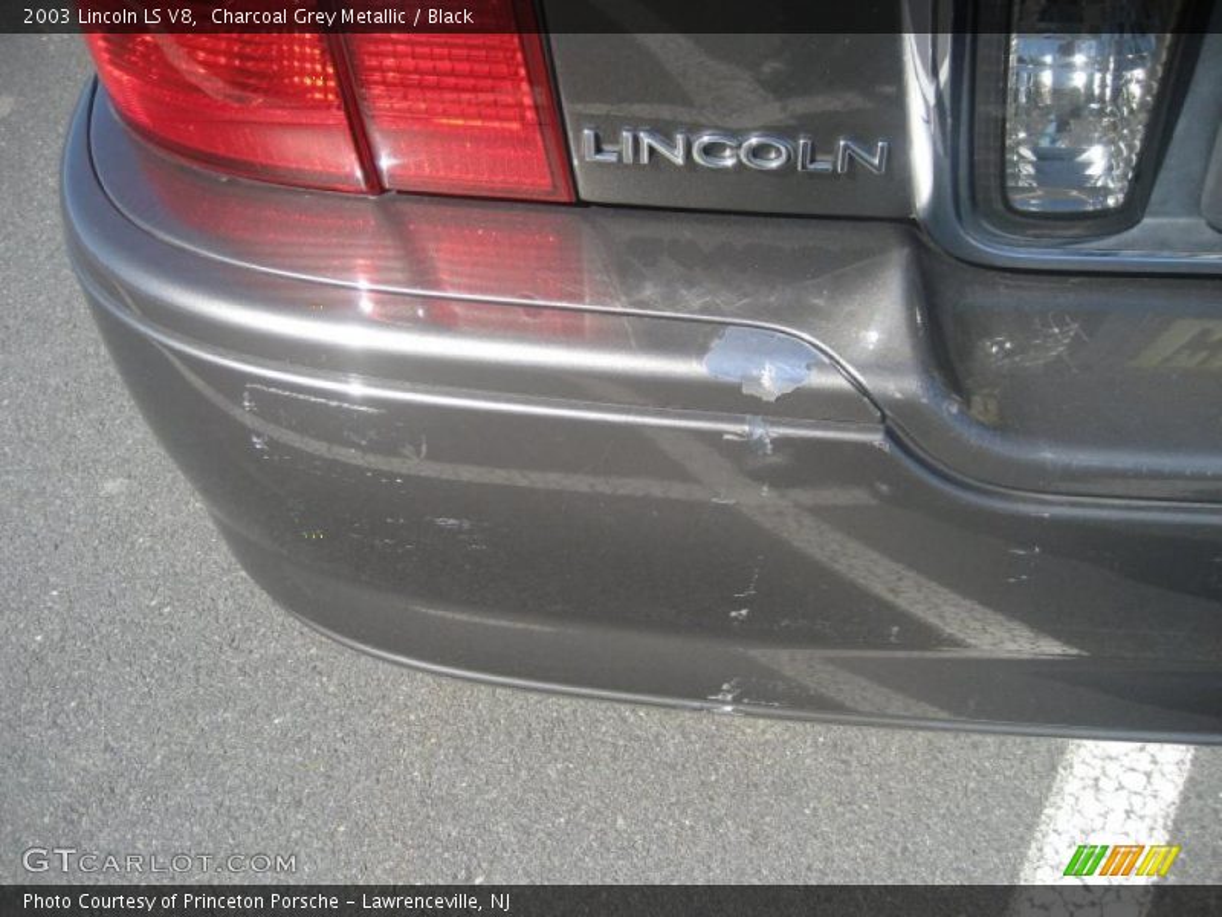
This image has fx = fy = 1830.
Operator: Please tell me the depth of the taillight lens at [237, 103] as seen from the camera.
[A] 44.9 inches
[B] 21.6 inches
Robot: A
